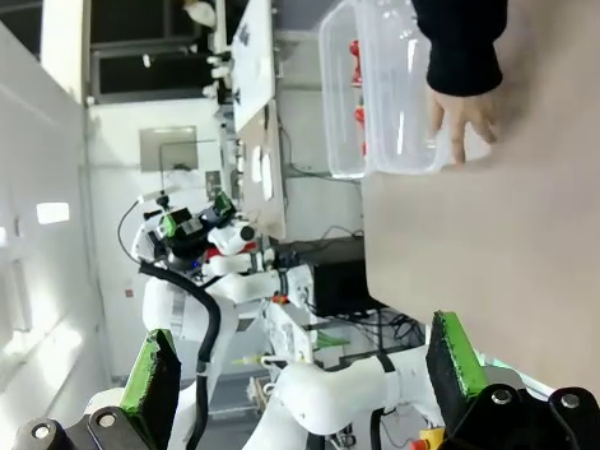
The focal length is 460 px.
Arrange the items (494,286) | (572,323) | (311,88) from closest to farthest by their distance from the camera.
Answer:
(572,323) → (494,286) → (311,88)

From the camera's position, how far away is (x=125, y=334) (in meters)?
4.438

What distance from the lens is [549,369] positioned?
50.0 centimetres

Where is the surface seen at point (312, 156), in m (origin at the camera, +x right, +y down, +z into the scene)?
(0.101, -0.537, 3.582)

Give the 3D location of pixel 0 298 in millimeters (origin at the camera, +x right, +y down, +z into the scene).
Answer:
(-1843, 461, 2409)

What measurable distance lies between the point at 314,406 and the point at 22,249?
9.157ft

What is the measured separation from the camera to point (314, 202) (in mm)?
3533

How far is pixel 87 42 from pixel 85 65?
240 millimetres

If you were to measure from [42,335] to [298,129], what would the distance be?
8.105ft

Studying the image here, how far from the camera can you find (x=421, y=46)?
709mm

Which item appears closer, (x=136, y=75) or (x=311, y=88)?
(x=311, y=88)

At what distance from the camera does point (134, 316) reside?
4.442 m

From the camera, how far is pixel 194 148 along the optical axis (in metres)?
4.400

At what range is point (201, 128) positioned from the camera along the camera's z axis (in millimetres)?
4401

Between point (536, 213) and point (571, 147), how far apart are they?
100mm

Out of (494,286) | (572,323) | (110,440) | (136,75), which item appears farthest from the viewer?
(136,75)

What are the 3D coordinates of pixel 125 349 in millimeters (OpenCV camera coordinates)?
(-1805, 1301, 4443)

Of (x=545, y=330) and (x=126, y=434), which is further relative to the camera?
(x=545, y=330)

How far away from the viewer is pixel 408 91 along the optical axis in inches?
28.94

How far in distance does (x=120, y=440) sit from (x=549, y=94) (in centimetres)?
53.9

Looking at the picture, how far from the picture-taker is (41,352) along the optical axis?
2.756 m

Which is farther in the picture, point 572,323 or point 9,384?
point 9,384

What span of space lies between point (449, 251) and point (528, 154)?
0.795 ft
